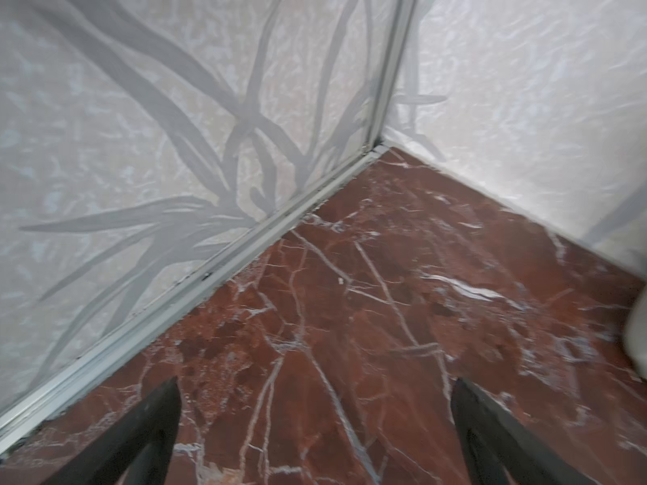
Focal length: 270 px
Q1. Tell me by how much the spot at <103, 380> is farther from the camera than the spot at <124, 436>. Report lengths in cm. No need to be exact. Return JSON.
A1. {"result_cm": 17}

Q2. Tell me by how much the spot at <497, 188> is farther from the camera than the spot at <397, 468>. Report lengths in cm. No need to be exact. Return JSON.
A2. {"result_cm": 25}

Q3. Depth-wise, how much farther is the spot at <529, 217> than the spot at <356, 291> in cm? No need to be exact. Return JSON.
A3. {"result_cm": 11}

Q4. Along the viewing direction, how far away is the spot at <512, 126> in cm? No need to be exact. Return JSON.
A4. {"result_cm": 42}

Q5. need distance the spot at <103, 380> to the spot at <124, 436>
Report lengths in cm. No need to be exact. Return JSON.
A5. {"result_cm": 24}

